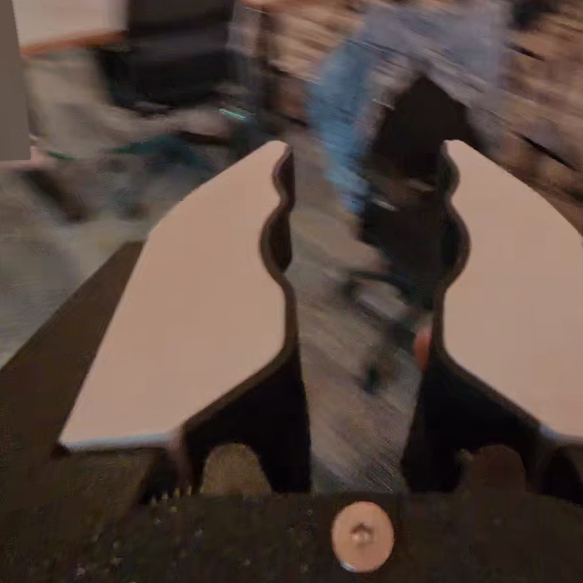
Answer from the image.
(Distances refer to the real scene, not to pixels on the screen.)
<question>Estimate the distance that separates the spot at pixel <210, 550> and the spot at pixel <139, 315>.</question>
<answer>3.8 cm.</answer>
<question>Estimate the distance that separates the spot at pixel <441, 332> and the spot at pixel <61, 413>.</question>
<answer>5.1 cm.</answer>
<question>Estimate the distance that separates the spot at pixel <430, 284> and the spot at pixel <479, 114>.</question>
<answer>57.6 cm.</answer>
